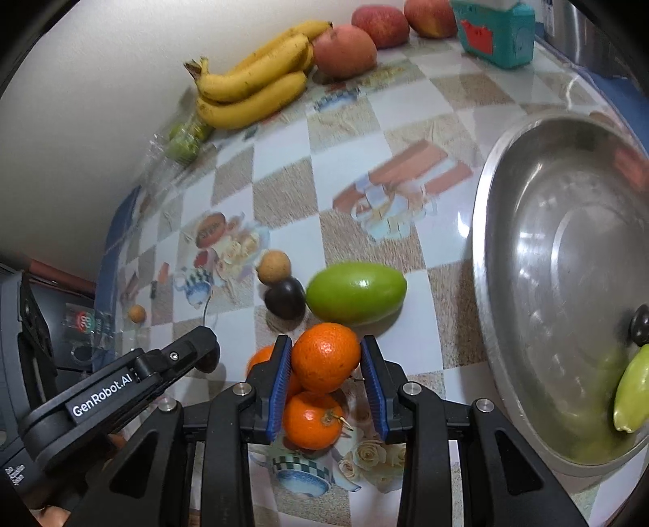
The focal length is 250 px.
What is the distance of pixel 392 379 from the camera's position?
3.30 inches

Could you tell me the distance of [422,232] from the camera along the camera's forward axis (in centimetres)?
15.0

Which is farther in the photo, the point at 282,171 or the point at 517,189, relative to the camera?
the point at 282,171

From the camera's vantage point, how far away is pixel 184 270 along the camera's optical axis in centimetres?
26.0

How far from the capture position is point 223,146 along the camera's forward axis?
0.289 metres

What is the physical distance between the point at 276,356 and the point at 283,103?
0.943 ft

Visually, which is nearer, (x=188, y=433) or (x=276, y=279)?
(x=188, y=433)

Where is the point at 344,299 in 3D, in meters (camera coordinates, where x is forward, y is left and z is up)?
(0.131, -0.011, -0.011)

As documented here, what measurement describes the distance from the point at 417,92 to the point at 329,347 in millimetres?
232

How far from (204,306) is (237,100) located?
26.0 cm

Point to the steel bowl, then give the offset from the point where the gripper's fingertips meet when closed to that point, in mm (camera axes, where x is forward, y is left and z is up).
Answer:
(506, 194), offset (-17, -108, 87)

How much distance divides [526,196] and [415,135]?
0.322 feet

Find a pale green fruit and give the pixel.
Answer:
(630, 399)

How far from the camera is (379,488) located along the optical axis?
11.8 cm

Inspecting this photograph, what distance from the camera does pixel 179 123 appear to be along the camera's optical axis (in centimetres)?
34.8

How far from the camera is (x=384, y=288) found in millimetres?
127

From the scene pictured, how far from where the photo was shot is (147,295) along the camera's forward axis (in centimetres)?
30.0

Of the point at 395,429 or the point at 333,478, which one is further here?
the point at 333,478

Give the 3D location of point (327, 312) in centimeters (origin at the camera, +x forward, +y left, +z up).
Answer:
(13.8, -0.3, -1.9)

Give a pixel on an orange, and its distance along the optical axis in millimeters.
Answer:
(325,363), 106 millimeters
